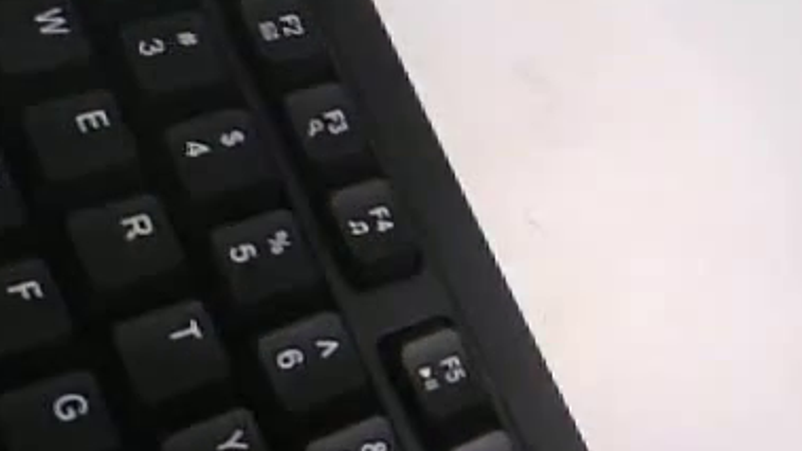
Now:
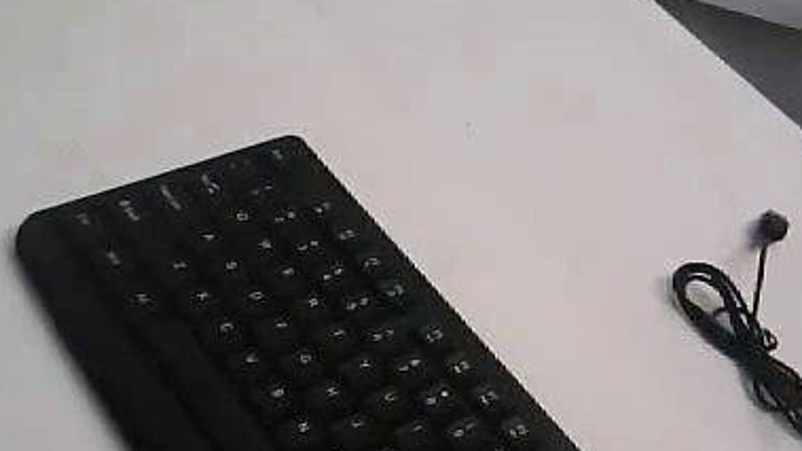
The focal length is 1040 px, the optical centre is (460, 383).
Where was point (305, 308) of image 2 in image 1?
[110, 237]
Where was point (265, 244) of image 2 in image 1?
[51, 21]
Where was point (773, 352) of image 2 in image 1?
out of view
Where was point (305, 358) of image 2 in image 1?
[74, 409]
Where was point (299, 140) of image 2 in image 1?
out of view
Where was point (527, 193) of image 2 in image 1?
out of view
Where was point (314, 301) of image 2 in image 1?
[144, 224]
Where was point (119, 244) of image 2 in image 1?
out of view
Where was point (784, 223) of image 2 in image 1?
out of view
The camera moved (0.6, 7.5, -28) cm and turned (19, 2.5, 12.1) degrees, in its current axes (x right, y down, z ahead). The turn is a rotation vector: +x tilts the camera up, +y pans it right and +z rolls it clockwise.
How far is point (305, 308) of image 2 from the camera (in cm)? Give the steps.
Match in image 1: (110, 237)
Lens distortion: small
With the camera's turn undone = (110, 237) rotated by (-19, -2.5, -12.1) degrees = (64, 669)
Shift in y = 669 - 308 = 361 px
Pixels from centre = 669 - 383 = 286 px
Depth = (focal length * move down - pixels from centre * move ahead) / shift = (1040 * 7.5 - 286 * (-28)) / 361 = (7800 - (-8008)) / 361 = 15808 / 361 = 43.8 cm
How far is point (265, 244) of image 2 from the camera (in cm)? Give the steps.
Match in image 1: (51, 21)
Lens distortion: small
With the camera's turn undone = (51, 21) rotated by (-19, -2.5, -12.1) degrees = (-13, 468)
Shift in x = -13 - 265 = -278 px
Pixels from centre = -13 - 460 = -473 px
Depth = (focal length * move right - pixels from centre * move ahead) / shift = (1040 * 0.6 - (-473) * (-28)) / (-278) = (624 - 13244) / (-278) = -12620 / (-278) = 45.4 cm
